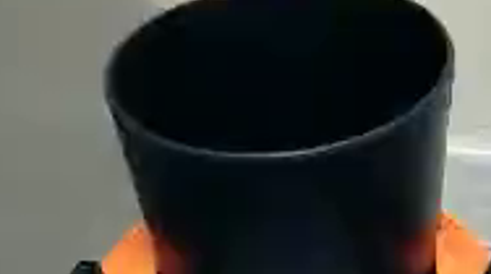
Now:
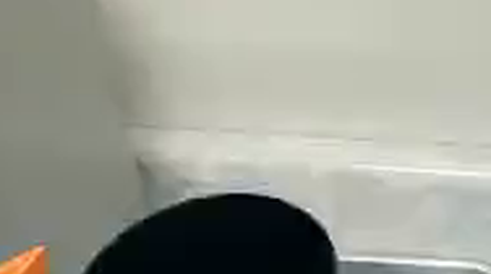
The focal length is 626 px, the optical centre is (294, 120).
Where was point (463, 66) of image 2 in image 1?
[475, 47]
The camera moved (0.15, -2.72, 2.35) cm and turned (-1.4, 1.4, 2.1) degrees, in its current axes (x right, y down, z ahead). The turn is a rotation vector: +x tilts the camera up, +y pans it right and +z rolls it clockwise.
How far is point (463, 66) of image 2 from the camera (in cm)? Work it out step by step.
In image 1: (475, 47)
Lens distortion: small
Without the rotation = (475, 47) rotated by (1.4, -1.4, -2.1) degrees = (456, 26)
Shift in y = 26 - 66 = -40 px
Pixels from centre = 26 - 120 = -94 px
Depth = (focal length × move down - pixels from centre × move ahead) / shift = (626 × (-2.72) - (-94) × 2.35) / (-40) = (-1702.72 - (-220.9)) / (-40) = -1481.82 / (-40) = 37.0 cm
